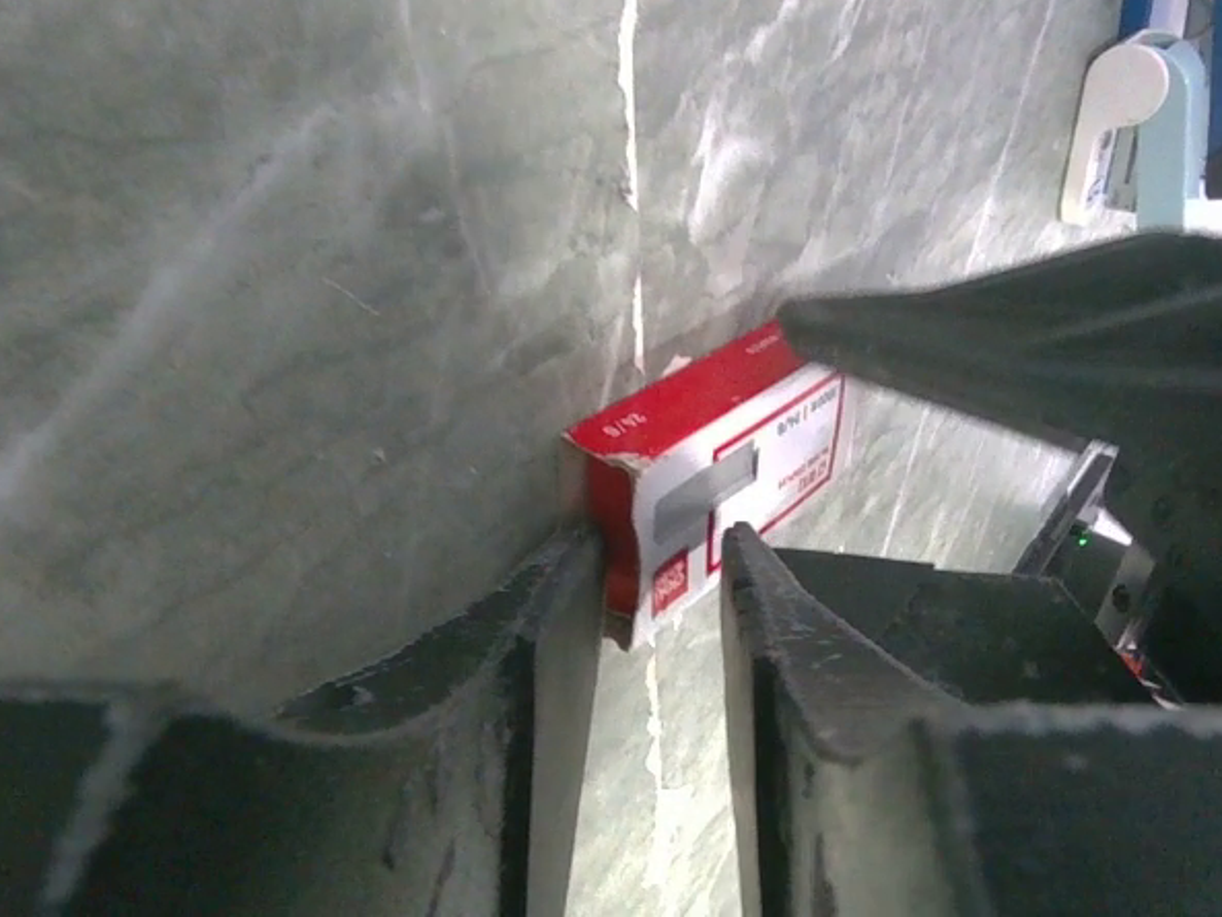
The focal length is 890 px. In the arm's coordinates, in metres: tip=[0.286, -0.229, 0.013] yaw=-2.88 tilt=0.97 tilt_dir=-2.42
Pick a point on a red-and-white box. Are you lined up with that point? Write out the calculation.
Red-and-white box: at (718, 448)
Spot straight below the gripper: (657, 532)
Offset right in the image: about 0.011 m
Offset up in the image: about 0.011 m
Image right, in the arm's axes = (cos(yaw), sin(yaw)) = (cos(-2.88), sin(-2.88)) = (-0.966, -0.259)
Image up, in the arm's axes = (-sin(yaw), cos(yaw)) = (0.259, -0.966)
Move = offset right * image right + offset up * image up = 0.011 * (-0.966, -0.259) + 0.011 * (0.259, -0.966) = (-0.008, -0.013) m
Goal = tip + move = (0.286, -0.229) + (-0.008, -0.013) = (0.278, -0.242) m
Length of the move = sqrt((-0.008)^2 + (-0.013)^2) = 0.015 m
Lined up (within 0.02 m)? 0.015 < 0.02, so yes
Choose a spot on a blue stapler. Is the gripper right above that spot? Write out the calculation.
Blue stapler: at (1185, 132)
Spot straight below the gripper: (657, 532)
Offset right in the image: about 0.238 m
Offset up in the image: about 0.032 m
Image right, in the arm's axes = (cos(yaw), sin(yaw)) = (cos(-2.88), sin(-2.88)) = (-0.966, -0.259)
Image up, in the arm's axes = (-sin(yaw), cos(yaw)) = (0.259, -0.966)
Move = offset right * image right + offset up * image up = 0.238 * (-0.966, -0.259) + 0.032 * (0.259, -0.966) = (-0.222, -0.093) m
Goal = tip + move = (0.286, -0.229) + (-0.222, -0.093) = (0.064, -0.322) m
Length of the move = sqrt((-0.222)^2 + (-0.093)^2) = 0.241 m
Lined up (within 0.02 m)? 0.241 >= 0.02, so no
